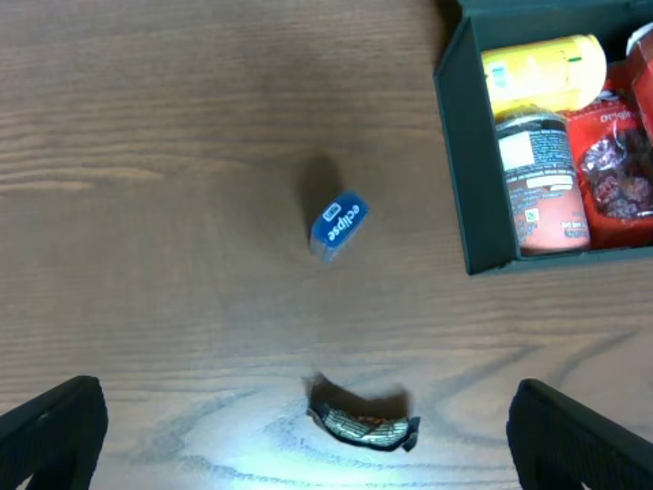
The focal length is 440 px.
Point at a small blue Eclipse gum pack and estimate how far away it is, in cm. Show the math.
Location: (336, 225)
Edges: (324, 214), (351, 238)
Apparent span = √((351 − 324)² + (238 − 214)²) = 36 px
Actual span ≈ 2.3 cm
Distance from the camera = focal length × actual span / apparent span = 440 × 2.3 / 36 = 28.1 cm
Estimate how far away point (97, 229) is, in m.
0.367
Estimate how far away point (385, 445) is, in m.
0.309
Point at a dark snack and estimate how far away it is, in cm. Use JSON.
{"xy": [382, 434], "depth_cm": 30.8}
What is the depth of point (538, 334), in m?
0.351
